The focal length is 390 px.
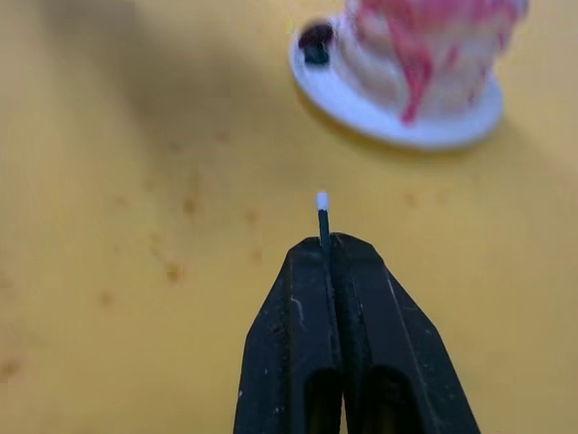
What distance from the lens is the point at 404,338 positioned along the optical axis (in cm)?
6.3

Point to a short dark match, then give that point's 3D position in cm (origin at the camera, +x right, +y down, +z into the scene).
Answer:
(322, 218), at (0.9, 0.1, 10.2)

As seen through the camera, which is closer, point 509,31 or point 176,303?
point 176,303

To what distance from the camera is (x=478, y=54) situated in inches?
6.53

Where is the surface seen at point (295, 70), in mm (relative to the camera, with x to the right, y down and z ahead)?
(3, -77, 201)

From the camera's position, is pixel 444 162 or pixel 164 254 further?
pixel 444 162

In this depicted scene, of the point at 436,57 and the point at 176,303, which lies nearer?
the point at 176,303

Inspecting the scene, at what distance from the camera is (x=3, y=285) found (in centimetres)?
12.5

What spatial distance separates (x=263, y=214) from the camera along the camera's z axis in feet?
0.505

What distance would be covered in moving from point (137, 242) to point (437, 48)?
0.145 meters

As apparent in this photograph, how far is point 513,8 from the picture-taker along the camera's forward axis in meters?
0.159

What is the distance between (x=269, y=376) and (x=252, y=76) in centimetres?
17.4

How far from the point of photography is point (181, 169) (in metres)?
0.161

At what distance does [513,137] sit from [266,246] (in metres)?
0.151

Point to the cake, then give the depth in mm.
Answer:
(432, 32), 158 mm

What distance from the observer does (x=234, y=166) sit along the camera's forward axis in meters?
0.166

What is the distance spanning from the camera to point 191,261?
0.139 metres

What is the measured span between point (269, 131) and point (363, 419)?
5.49 inches

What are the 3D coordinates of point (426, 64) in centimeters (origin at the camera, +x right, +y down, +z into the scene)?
(6.0, -6.7, 16.8)
